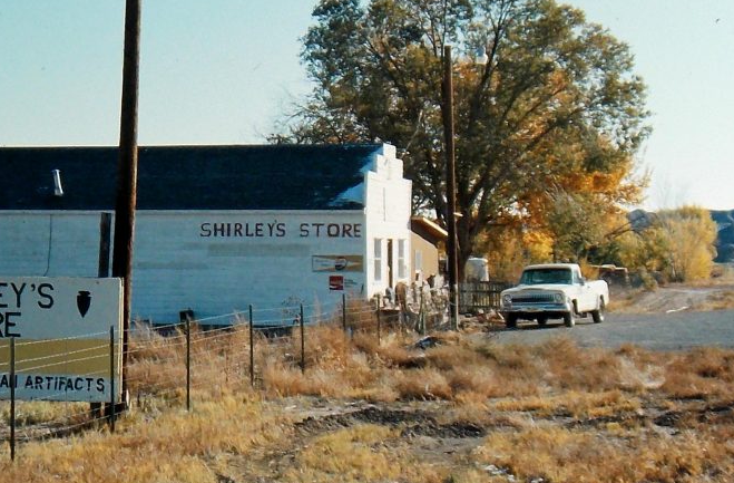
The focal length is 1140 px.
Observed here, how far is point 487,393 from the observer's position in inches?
736

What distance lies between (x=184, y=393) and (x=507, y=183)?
3680 centimetres

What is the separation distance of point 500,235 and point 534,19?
1165 centimetres

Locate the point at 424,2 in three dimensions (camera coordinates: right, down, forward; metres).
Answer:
(2.66, -10.99, 53.01)

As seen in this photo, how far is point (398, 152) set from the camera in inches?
2004

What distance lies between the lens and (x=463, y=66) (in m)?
54.2

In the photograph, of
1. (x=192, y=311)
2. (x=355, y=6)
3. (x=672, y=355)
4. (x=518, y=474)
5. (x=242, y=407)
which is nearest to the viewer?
(x=518, y=474)

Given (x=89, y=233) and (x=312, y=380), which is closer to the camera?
(x=312, y=380)

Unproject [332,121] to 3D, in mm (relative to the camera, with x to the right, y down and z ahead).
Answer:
(-1640, -5682, 53934)

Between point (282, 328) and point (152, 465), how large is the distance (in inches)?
730

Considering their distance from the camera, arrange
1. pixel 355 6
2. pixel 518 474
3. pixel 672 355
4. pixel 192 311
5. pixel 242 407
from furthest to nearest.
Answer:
pixel 355 6 → pixel 192 311 → pixel 672 355 → pixel 242 407 → pixel 518 474

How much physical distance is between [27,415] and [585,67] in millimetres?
39807

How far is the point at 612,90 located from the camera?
168ft

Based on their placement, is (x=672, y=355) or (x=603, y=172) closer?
(x=672, y=355)

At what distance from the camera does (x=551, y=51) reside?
5173 centimetres

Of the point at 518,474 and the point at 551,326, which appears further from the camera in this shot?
the point at 551,326

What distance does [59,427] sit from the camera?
14.6 m

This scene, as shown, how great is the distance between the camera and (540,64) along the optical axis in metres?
51.1

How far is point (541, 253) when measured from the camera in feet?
212

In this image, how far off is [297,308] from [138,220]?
20.0ft

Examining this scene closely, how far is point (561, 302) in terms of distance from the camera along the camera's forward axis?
34.8 meters

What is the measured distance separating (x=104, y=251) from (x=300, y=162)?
19957mm

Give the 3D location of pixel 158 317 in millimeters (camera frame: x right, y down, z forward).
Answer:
(-6304, 2290, 34140)
